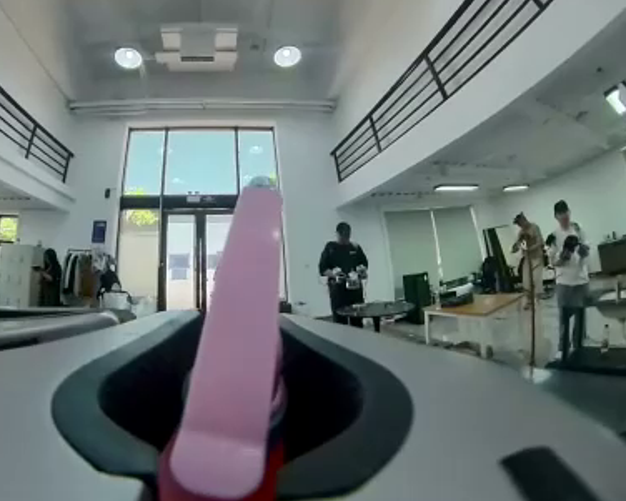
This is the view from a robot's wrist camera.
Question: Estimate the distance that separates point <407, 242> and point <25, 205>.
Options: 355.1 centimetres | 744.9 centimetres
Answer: 744.9 centimetres

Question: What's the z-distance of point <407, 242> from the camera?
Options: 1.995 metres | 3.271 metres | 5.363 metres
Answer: 5.363 metres

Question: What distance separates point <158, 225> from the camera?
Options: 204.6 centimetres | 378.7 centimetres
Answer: 378.7 centimetres

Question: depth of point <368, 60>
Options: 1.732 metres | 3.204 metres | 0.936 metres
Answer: 3.204 metres

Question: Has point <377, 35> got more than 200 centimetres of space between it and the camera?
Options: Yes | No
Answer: Yes

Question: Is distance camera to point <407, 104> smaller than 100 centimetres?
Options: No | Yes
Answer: No

